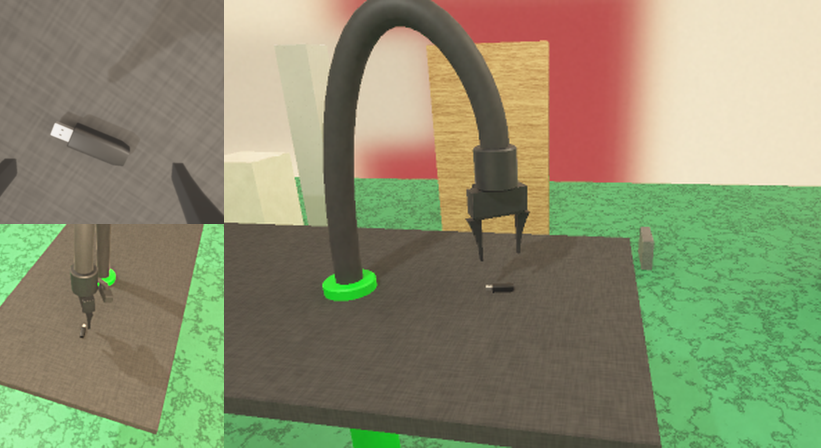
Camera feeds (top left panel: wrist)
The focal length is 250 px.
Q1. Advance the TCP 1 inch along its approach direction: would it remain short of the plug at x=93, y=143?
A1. yes

